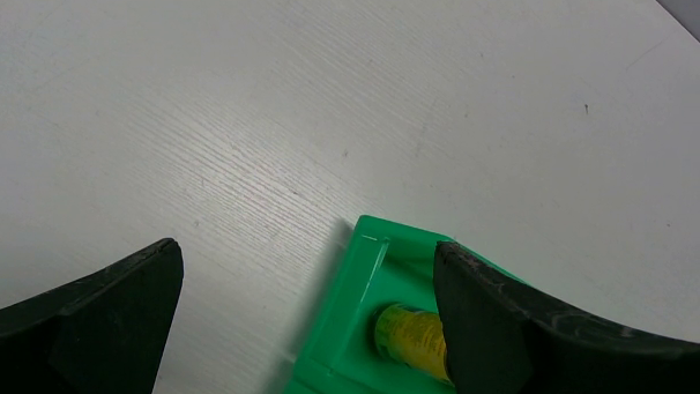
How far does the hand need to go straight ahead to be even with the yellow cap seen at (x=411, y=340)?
0.032 metres
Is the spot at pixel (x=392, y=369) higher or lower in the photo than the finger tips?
lower
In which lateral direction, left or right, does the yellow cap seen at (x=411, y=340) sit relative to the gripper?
right
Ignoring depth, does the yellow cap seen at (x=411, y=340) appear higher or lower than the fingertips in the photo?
lower
